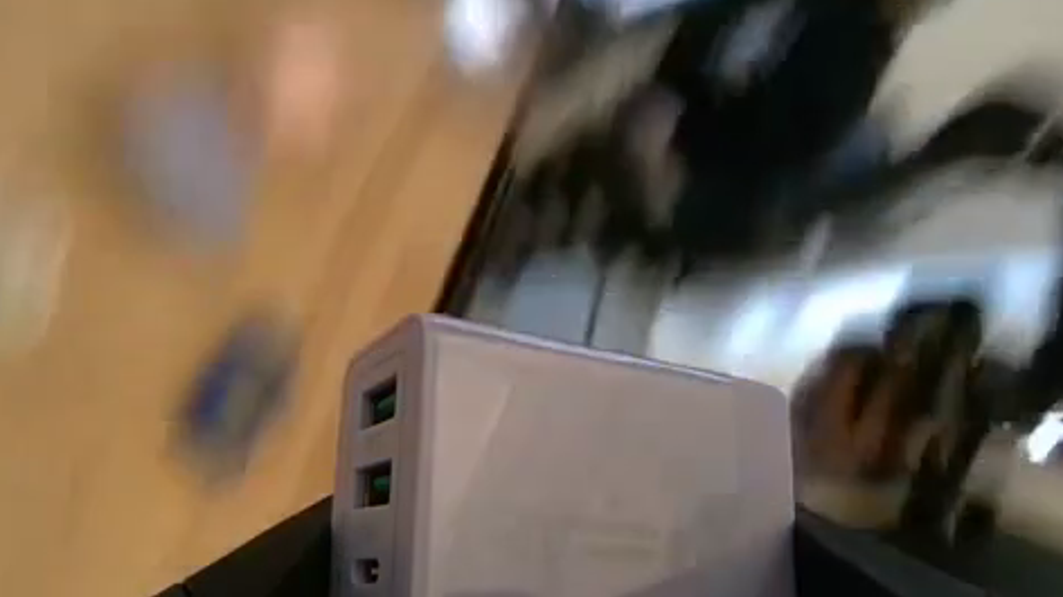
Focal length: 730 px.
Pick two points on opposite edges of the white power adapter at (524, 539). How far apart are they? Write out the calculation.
Actual size ≈ 5.7 cm
Endpoints: (334, 539), (789, 539)
Size in pixels = 789 - 334 = 455 px
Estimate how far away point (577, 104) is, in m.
0.67
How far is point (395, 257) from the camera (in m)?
0.46
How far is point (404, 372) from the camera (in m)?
0.08
